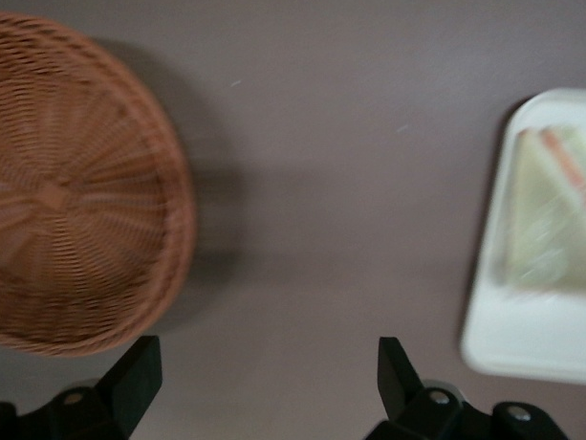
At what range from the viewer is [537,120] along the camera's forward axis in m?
0.308

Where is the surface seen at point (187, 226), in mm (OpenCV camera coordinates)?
(-86, 5, 304)

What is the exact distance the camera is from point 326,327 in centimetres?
38.0

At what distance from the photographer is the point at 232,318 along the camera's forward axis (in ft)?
1.265

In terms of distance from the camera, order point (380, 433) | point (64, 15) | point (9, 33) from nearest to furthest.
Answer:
1. point (380, 433)
2. point (9, 33)
3. point (64, 15)

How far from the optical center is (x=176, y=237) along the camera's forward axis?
312mm

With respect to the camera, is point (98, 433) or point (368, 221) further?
point (368, 221)

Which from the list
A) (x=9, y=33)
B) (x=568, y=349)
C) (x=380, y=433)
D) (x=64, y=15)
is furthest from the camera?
(x=568, y=349)

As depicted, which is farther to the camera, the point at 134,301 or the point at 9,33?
the point at 134,301

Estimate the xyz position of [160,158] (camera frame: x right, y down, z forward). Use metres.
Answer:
(-0.105, -0.049, 0.294)

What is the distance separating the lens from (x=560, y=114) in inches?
12.03

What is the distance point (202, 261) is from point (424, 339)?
0.784 feet

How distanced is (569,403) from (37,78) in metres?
0.600

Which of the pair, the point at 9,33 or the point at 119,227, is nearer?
the point at 9,33

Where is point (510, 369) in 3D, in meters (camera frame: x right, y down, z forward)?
(0.221, 0.152, 0.369)

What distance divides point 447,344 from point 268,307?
7.38 inches

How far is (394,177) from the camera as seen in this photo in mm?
336

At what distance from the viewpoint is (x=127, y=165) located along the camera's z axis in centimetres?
33.7

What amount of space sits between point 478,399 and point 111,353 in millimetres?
400

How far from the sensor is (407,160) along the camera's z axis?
0.331 metres

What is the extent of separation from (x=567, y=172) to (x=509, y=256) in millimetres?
87

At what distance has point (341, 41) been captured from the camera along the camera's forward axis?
311mm

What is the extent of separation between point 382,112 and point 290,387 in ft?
0.983
